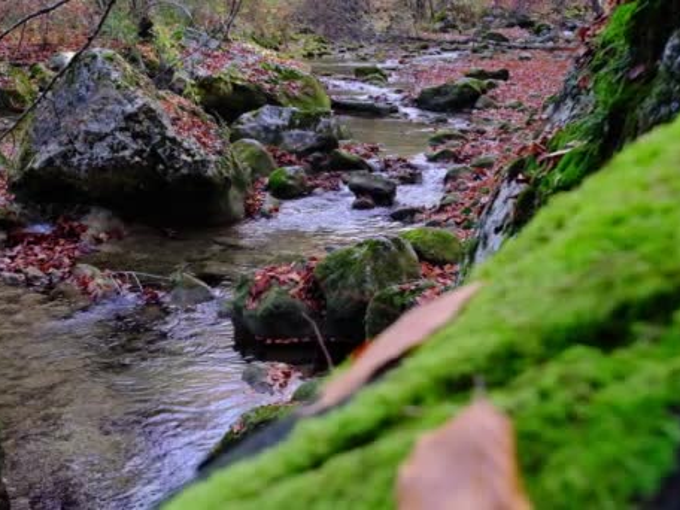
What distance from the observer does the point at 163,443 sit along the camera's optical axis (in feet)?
19.8

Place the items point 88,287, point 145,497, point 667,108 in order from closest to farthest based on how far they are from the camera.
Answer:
point 667,108 < point 145,497 < point 88,287

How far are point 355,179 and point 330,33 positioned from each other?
28789 mm

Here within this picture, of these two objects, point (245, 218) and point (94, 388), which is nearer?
point (94, 388)

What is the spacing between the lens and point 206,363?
7358 mm

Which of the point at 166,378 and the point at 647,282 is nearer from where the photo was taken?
the point at 647,282

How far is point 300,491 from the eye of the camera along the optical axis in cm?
107

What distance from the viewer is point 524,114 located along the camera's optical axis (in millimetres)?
20594

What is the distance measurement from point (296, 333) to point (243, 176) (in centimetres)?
551

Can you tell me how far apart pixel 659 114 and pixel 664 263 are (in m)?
1.91

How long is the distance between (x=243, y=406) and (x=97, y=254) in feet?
16.2

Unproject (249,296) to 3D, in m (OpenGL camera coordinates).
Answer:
(-0.98, -0.45, -8.13)

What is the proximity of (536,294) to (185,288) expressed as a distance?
314 inches

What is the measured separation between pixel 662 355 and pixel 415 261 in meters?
6.84

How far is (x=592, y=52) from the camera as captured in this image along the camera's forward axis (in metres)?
4.16

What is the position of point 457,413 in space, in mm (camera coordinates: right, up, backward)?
(165, -223, -1034)

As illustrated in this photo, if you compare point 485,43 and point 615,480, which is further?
point 485,43

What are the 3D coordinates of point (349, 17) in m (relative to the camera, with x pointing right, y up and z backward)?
(0.53, 12.72, -39.61)

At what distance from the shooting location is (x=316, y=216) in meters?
12.1

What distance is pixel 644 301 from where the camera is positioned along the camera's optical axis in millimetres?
1080

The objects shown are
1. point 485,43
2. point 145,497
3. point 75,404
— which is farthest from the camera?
point 485,43

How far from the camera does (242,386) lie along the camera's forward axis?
22.7 ft

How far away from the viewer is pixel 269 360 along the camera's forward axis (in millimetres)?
7396
